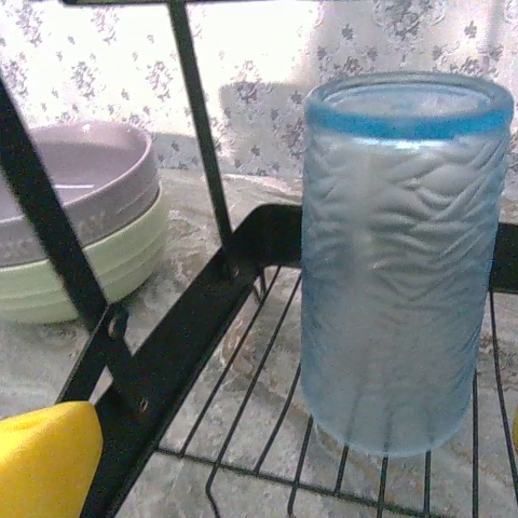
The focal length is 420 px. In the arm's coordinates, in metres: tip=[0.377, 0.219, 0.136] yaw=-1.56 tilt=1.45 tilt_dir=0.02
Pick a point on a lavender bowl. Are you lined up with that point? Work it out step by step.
Lavender bowl: pixel (99, 164)
Where the gripper would land if lowered straight down: below the image
Offset right in the image ≈ -0.164 m
Offset up in the image ≈ 0.268 m
Image right, in the arm's axes = (cos(yaw), sin(yaw)) = (cos(-1.56), sin(-1.56)) = (0.011, -1.000)
Image up, in the arm's axes = (-sin(yaw), cos(yaw)) = (1.000, 0.011)
Move = offset right · image right + offset up · image up = -0.164 · (0.011, -1.000) + 0.268 · (1.000, 0.011) = (0.266, 0.167) m
Goal = tip + move = (0.377, 0.219) + (0.266, 0.167) = (0.643, 0.386) m
Length of the move = √(0.266² + 0.167²) = 0.314 m
Lined up (within 0.02 m)? 0.314 ≥ 0.02, so no
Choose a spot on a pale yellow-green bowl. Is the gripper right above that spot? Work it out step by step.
Pale yellow-green bowl: pixel (25, 294)
Where the gripper would land if lowered straight down: below the image
Offset right in the image ≈ -0.169 m
Offset up in the image ≈ 0.141 m
Image right, in the arm's axes = (cos(yaw), sin(yaw)) = (cos(-1.56), sin(-1.56)) = (0.011, -1.000)
Image up, in the arm's axes = (-sin(yaw), cos(yaw)) = (1.000, 0.011)
Move = offset right · image right + offset up · image up = -0.169 · (0.011, -1.000) + 0.141 · (1.000, 0.011) = (0.139, 0.171) m
Goal = tip + move = (0.377, 0.219) + (0.139, 0.171) = (0.516, 0.390) m
Length of the move = √(0.139² + 0.171²) = 0.220 m
Lined up (within 0.02 m)? 0.220 ≥ 0.02, so no
